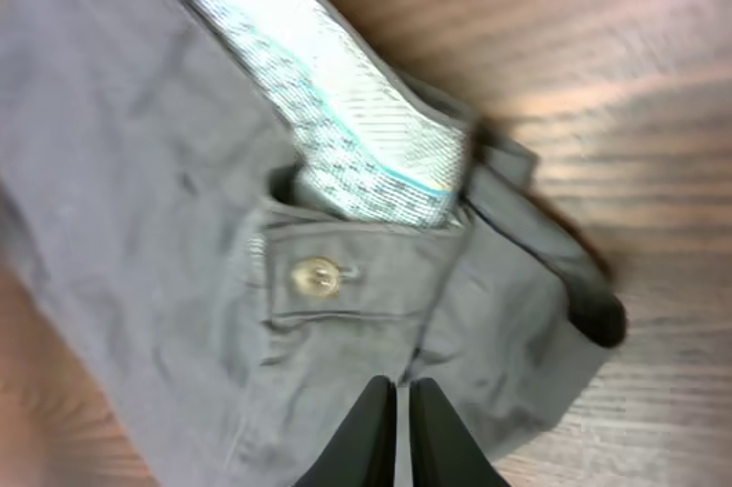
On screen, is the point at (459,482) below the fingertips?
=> yes
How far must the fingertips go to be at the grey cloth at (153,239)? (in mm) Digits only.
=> 211
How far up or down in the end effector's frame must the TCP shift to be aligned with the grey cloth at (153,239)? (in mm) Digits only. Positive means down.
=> 34
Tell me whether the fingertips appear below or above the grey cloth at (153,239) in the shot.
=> below
